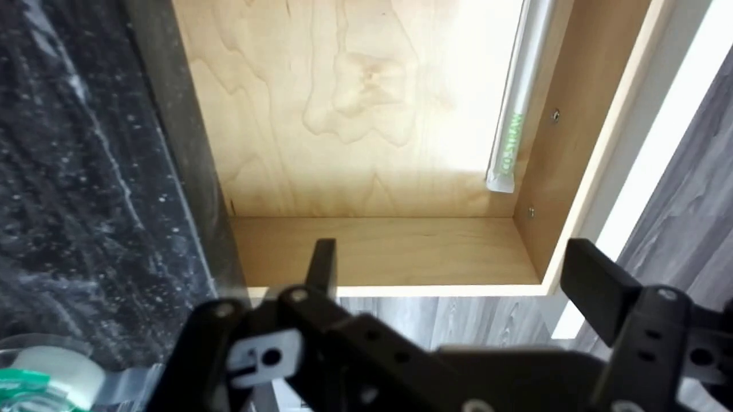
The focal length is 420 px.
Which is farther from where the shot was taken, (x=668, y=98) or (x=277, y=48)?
(x=277, y=48)

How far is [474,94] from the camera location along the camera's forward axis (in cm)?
30.6

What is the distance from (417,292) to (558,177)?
0.435 feet

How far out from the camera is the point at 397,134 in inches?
12.83

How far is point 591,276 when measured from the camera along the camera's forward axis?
0.461ft

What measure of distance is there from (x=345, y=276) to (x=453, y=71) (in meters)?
0.174

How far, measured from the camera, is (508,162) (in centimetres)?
32.8

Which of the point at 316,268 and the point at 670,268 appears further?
the point at 670,268

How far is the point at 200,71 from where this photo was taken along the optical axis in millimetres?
290

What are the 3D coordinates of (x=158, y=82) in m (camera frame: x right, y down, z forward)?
(-0.077, -0.046, 0.155)

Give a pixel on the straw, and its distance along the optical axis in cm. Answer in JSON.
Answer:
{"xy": [512, 131], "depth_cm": 31.2}

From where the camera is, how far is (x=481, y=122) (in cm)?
32.0

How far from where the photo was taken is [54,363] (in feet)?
0.764

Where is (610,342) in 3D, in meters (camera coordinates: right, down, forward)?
(0.075, 0.042, 0.131)

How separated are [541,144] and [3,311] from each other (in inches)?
13.75

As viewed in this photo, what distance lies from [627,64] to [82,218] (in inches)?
10.80

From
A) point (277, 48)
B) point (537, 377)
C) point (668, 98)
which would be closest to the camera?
point (537, 377)

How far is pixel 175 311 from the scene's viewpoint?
22.6 cm
